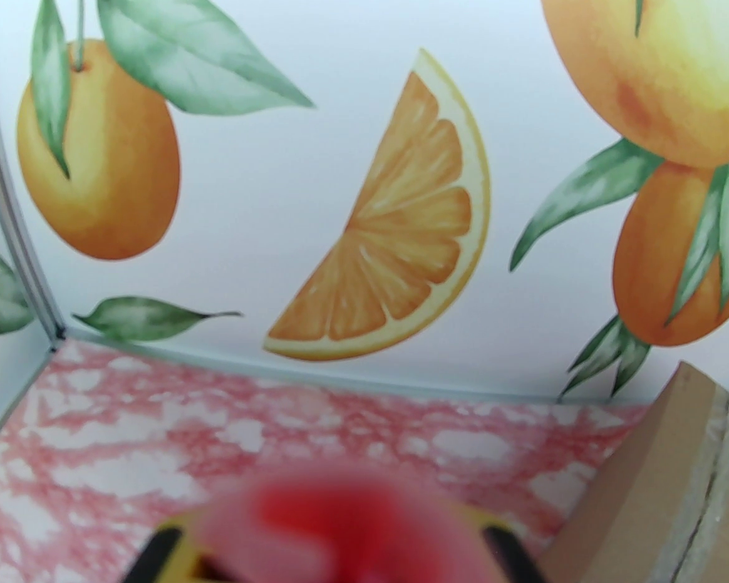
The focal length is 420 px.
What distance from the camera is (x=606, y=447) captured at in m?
0.394

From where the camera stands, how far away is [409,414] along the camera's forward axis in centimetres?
44.6

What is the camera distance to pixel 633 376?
0.445 meters

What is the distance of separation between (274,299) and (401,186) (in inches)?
7.44

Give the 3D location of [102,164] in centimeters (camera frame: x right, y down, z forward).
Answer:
(-28.7, -14.1, 37.6)

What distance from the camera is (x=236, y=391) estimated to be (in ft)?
1.517

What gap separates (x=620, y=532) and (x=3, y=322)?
740 mm

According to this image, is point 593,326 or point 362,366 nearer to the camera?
point 593,326

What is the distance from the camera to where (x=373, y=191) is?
364mm

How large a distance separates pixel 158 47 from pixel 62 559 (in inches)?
20.05

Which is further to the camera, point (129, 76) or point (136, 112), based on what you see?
point (136, 112)

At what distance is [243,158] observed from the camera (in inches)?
14.14

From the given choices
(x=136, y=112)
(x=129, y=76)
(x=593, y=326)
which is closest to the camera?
(x=129, y=76)

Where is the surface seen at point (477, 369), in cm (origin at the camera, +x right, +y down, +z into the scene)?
(13.3, 9.0, 47.0)

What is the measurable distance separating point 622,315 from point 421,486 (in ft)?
0.935

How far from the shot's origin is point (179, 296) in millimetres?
469

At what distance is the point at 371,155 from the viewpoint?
0.344 m

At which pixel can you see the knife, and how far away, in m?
(340, 521), 0.066 m
